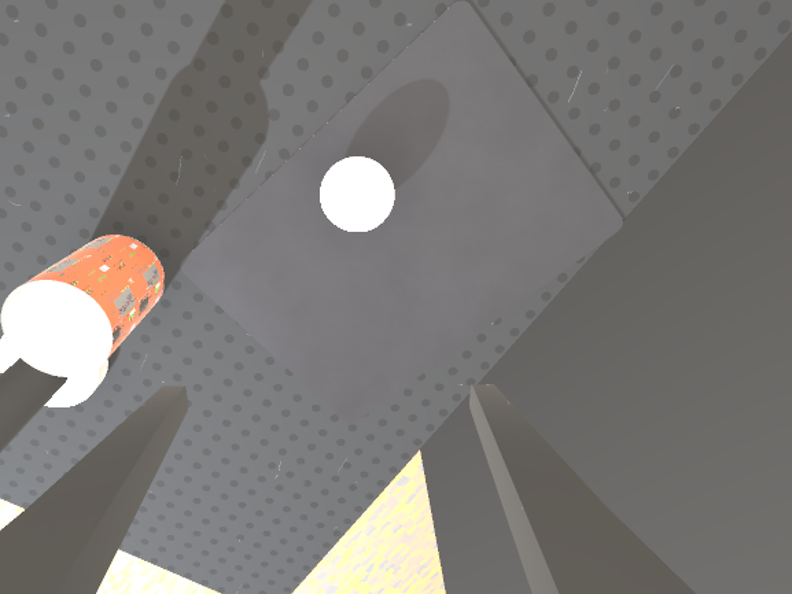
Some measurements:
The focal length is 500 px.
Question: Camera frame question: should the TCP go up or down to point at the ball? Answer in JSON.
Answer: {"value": "up"}

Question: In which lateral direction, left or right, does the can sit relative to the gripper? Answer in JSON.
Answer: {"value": "left"}

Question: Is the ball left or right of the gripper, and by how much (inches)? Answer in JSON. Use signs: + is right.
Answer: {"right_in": 0.4}

